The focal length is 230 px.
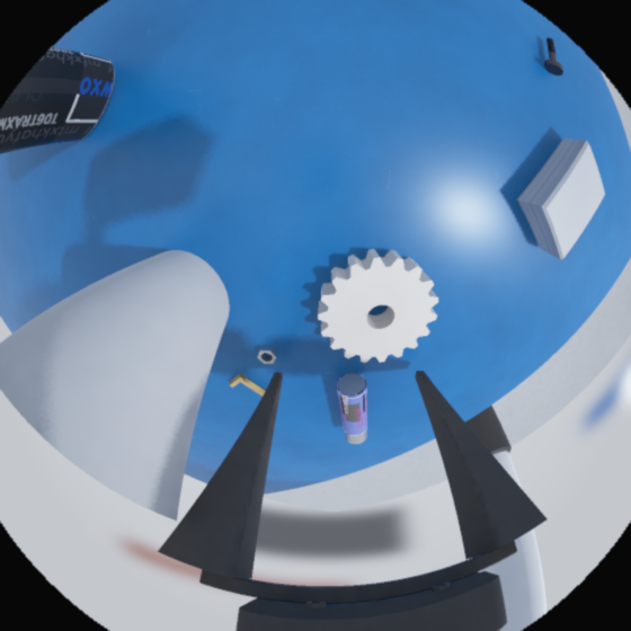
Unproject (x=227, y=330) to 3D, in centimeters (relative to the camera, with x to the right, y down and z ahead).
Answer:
(-5.0, 0.9, 12.7)

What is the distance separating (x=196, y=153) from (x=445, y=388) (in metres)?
0.207

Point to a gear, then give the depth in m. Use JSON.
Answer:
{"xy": [373, 292], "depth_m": 0.097}

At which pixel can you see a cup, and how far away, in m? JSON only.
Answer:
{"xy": [123, 373], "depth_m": 0.041}

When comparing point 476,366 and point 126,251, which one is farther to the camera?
point 476,366

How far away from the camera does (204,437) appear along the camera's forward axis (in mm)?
210

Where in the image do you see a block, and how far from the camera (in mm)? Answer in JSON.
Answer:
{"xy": [547, 206], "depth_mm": 58}

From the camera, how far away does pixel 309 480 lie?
0.265 meters

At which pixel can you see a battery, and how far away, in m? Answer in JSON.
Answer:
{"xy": [353, 406], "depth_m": 0.131}

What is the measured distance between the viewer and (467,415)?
0.567 feet

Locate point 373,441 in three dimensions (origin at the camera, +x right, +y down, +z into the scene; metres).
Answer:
(0.054, 0.117, 0.192)

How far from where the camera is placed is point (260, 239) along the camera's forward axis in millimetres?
98

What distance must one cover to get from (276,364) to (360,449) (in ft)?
0.449

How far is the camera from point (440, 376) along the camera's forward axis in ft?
0.468

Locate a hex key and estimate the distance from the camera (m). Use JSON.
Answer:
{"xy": [248, 382], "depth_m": 0.145}

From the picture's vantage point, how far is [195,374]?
0.231ft

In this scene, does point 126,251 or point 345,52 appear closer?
point 345,52

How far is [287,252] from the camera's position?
0.333 feet

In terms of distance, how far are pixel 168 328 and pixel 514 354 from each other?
0.690 ft

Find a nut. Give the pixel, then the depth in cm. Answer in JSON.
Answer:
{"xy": [265, 356], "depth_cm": 13.4}

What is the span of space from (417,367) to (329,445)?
120 mm

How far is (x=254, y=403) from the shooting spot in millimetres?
164
